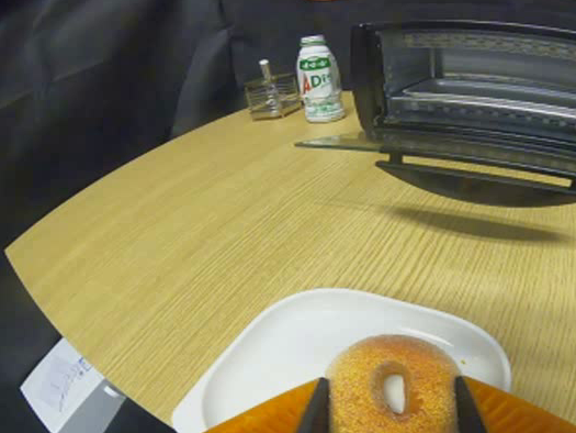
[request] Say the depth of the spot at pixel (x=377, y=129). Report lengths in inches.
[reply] approx. 15.9 inches
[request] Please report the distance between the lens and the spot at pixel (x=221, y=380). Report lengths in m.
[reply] approx. 0.178 metres
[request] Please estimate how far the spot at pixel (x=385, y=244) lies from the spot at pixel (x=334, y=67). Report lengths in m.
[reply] approx. 0.417 metres
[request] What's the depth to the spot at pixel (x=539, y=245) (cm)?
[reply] approx. 21.0 centimetres
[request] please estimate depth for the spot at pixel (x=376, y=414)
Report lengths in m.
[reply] approx. 0.112 metres
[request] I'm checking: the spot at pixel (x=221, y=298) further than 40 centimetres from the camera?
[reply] no
